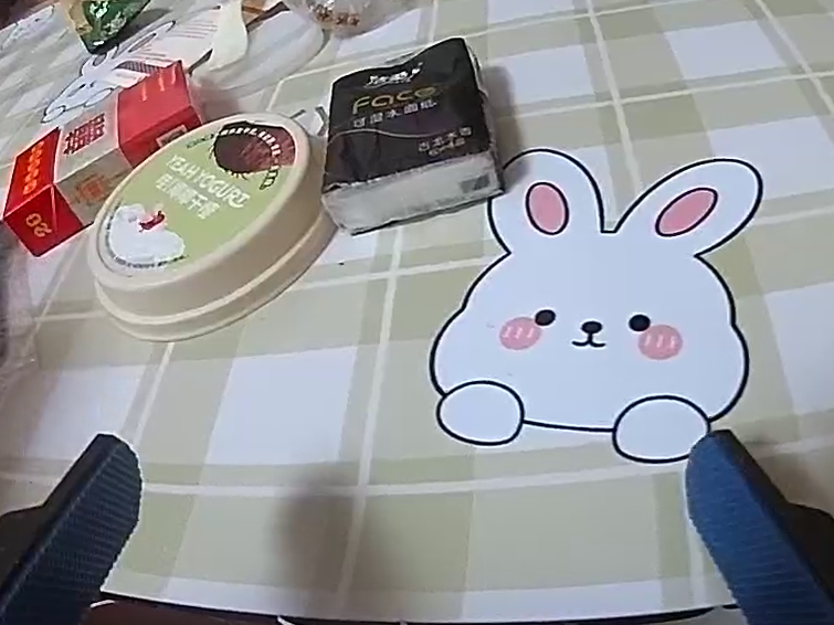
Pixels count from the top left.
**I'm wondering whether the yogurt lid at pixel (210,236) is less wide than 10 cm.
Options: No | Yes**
Yes

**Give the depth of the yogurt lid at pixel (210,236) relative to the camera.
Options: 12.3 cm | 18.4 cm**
18.4 cm

